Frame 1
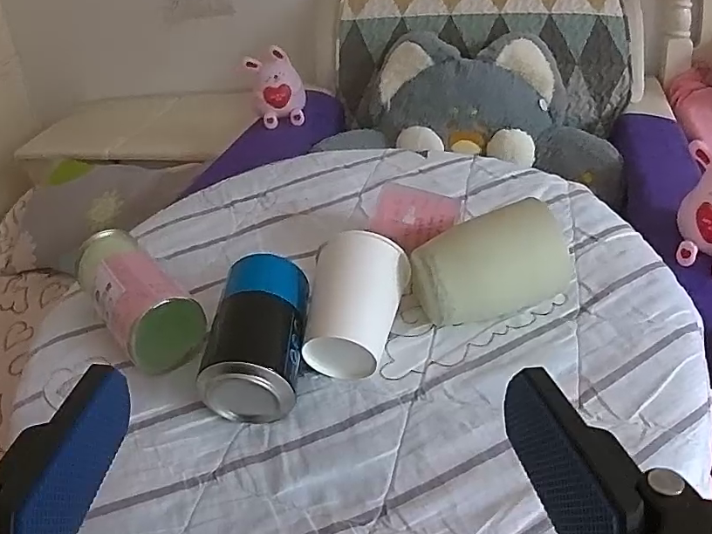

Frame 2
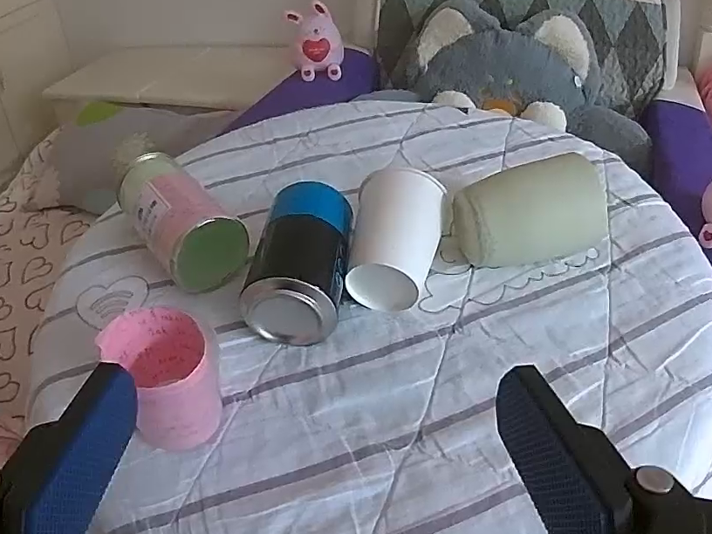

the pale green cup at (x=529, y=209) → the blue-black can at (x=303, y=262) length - 0.167 metres
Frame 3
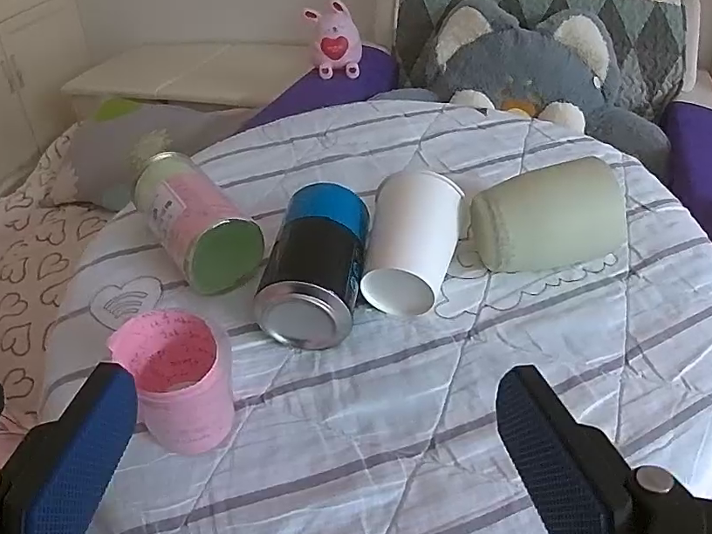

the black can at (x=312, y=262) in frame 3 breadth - 0.063 metres
